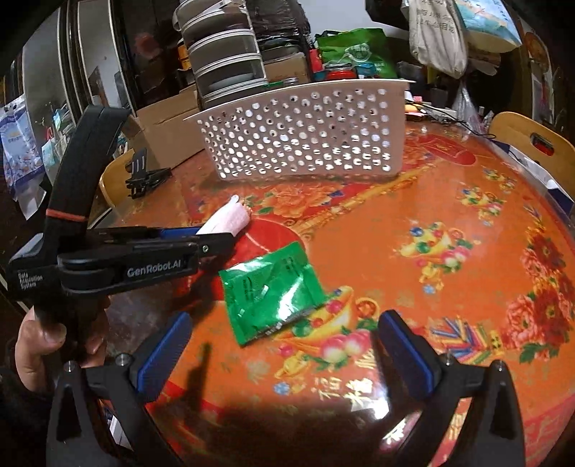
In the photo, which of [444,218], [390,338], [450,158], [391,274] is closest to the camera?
[390,338]

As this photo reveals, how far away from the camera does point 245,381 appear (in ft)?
0.38

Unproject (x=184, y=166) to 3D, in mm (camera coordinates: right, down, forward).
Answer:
(-267, -213, 514)

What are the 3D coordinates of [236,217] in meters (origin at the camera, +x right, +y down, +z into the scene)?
(-0.046, -0.028, 0.207)

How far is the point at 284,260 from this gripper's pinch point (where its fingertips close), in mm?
40

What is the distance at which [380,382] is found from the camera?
0.316 feet

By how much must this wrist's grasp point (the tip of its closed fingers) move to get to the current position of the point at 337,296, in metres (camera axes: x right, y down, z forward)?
(0.035, -0.002, 0.017)

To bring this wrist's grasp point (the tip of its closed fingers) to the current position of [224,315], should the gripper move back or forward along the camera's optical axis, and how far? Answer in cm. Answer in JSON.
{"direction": "forward", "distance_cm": 2.5}

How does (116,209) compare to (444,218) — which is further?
(116,209)

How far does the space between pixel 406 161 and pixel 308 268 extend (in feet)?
0.81

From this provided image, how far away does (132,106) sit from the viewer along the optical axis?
0.70 meters

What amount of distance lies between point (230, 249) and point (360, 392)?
15.0 centimetres

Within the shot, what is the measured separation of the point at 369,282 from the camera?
14.8 cm

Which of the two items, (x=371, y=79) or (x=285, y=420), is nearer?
(x=285, y=420)

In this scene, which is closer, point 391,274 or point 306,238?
point 391,274

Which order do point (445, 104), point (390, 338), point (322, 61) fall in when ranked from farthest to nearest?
point (322, 61) > point (445, 104) > point (390, 338)

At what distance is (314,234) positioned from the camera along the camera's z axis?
0.650ft

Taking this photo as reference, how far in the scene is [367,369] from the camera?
10.4 centimetres

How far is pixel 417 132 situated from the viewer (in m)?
0.37

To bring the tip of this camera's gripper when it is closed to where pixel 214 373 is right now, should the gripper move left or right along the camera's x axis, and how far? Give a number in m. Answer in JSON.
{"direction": "left", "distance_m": 0.047}

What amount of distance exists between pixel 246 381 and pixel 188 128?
64.8 centimetres

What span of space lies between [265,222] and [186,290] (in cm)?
10.6

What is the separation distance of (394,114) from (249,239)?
199 millimetres

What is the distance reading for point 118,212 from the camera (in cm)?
41.4

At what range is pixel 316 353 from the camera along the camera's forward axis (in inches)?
4.72

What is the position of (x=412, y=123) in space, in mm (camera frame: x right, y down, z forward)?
(327, -316, 432)

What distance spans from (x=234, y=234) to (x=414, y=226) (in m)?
0.17
